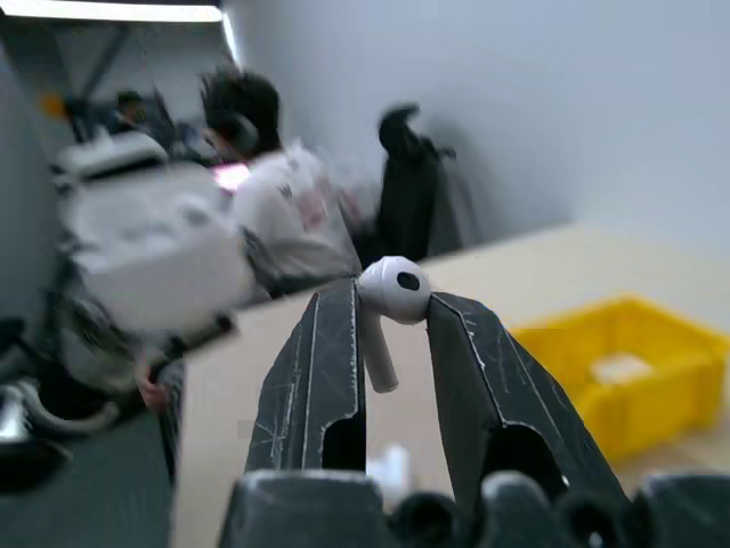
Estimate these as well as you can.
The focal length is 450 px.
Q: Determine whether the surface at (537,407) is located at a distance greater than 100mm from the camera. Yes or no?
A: No.
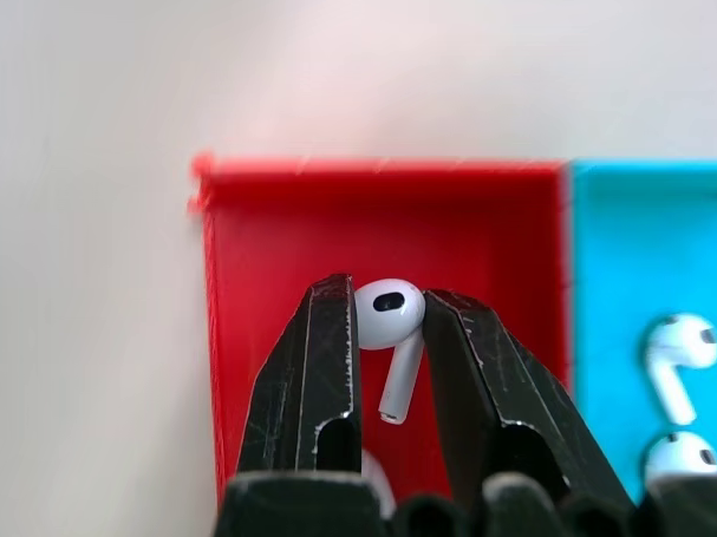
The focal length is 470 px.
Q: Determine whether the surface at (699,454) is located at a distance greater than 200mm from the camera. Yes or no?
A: No.
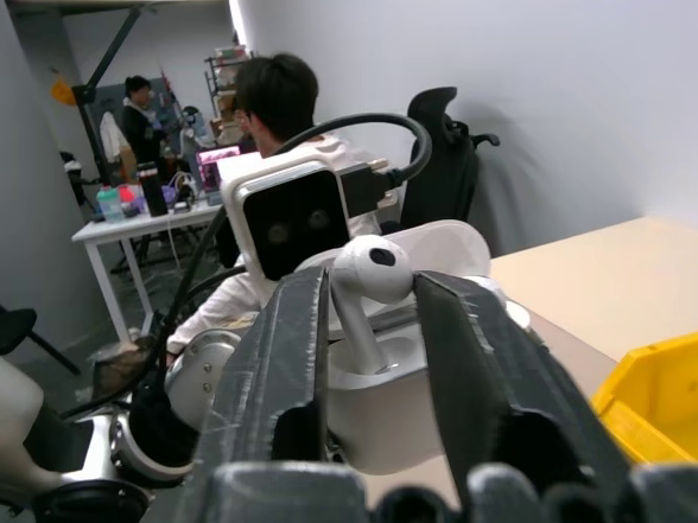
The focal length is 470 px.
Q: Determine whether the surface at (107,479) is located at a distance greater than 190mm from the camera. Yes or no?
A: Yes.
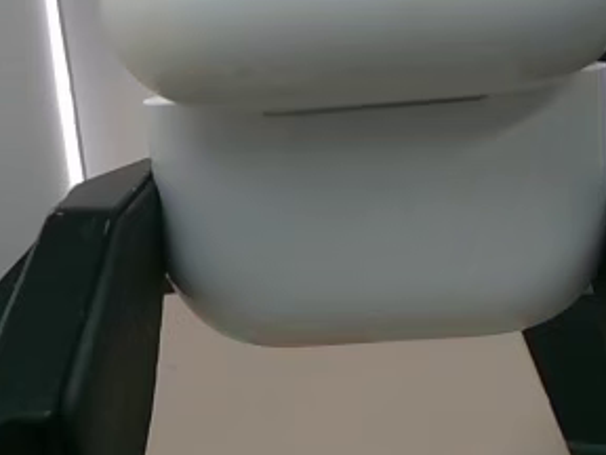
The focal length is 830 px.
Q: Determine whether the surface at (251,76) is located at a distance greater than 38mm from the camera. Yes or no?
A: Yes.
